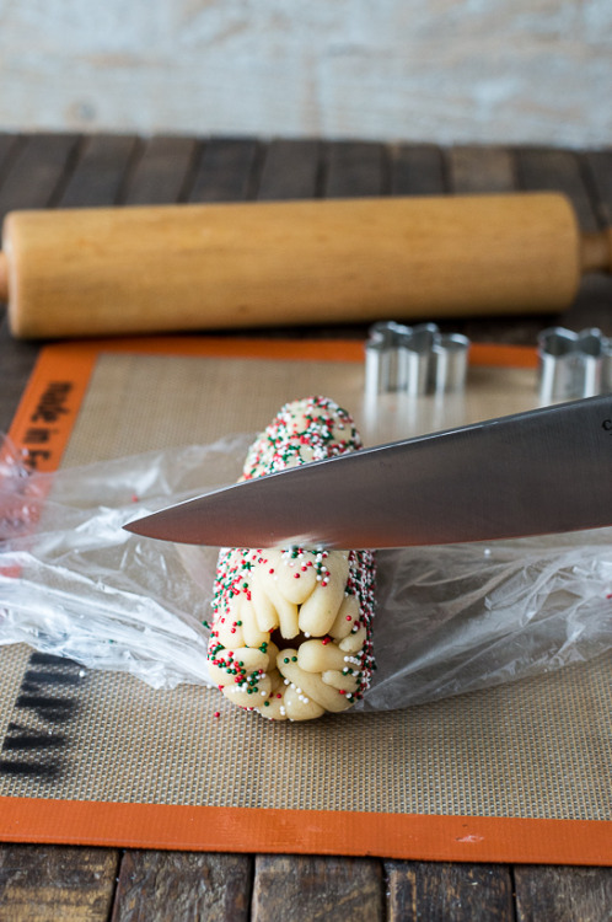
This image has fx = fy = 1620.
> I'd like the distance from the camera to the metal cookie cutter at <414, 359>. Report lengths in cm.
72.0 centimetres
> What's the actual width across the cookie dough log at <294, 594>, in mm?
54 millimetres
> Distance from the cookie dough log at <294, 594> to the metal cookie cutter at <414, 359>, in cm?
20.1 centimetres
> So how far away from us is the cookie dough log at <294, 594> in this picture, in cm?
54.8 centimetres
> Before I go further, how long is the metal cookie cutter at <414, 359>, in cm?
4.5 centimetres
